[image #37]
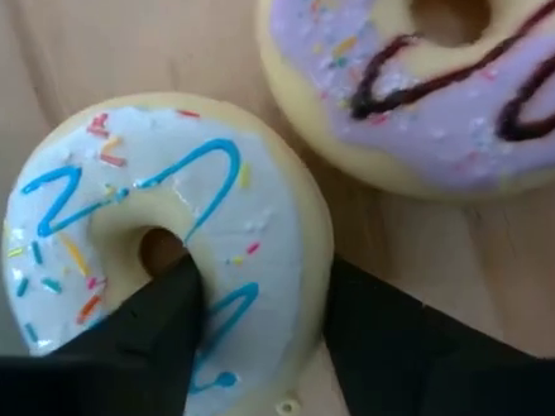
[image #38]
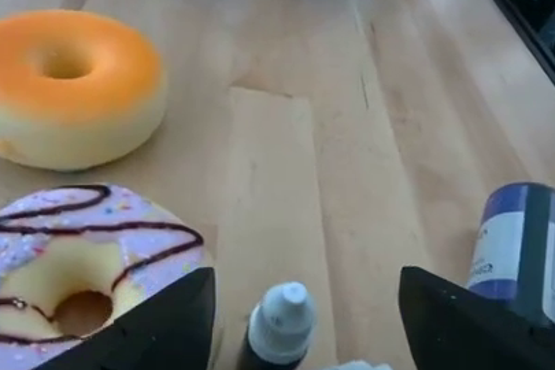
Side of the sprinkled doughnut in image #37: left.
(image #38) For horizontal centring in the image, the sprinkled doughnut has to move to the right.
